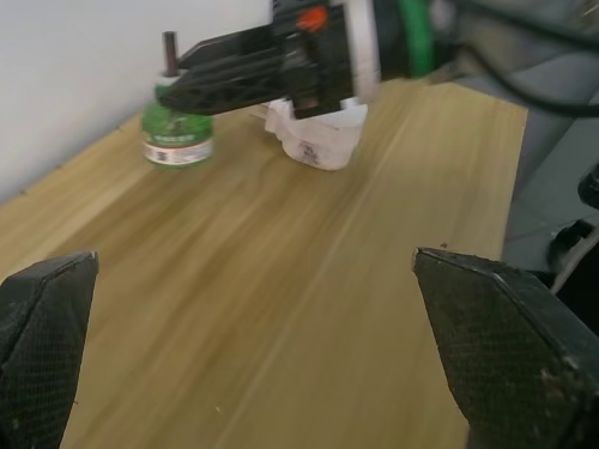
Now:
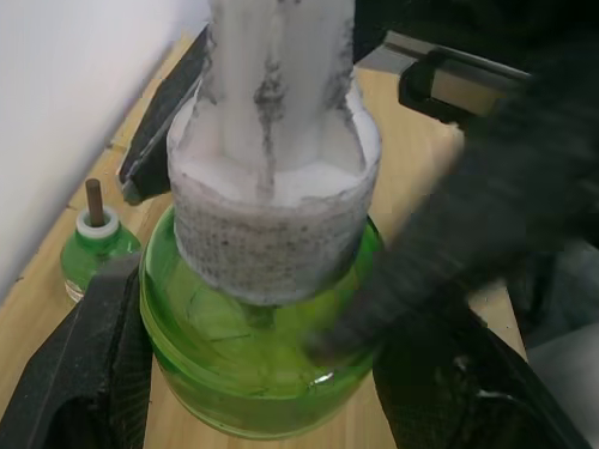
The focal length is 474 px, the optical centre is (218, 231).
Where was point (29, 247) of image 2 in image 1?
[74, 147]
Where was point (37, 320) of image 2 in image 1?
[56, 193]
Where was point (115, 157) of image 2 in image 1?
hidden
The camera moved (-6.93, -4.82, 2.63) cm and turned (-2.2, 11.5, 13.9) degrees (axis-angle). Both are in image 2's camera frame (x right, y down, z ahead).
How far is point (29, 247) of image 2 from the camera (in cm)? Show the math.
Same point in image 1: (74, 147)
Lens distortion: small
With the camera's turn undone = (74, 147) rotated by (2.2, -11.5, -13.9) degrees = (-59, 173)
Parallax in x = -59 - 29 = -88 px
Pixels from centre = -59 - 218 = -277 px
Depth = (focal length * move right - pixels from centre * move ahead) / parallax = (474 * (-6.93) - (-277) * 2.63) / (-88) = (-3284.82 - (-728.51)) / (-88) = -2556.31 / (-88) = 29.0 cm
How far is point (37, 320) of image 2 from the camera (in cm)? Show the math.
Same point in image 1: (56, 193)
Lens distortion: small
With the camera's turn undone = (56, 193) rotated by (2.2, -11.5, -13.9) degrees = (-67, 227)
Parallax in x = -67 - 37 = -104 px
Pixels from centre = -67 - 218 = -285 px
Depth = (focal length * move right - pixels from centre * move ahead) / parallax = (474 * (-6.93) - (-285) * 2.63) / (-104) = (-3284.82 - (-749.55)) / (-104) = -2535.27 / (-104) = 24.4 cm
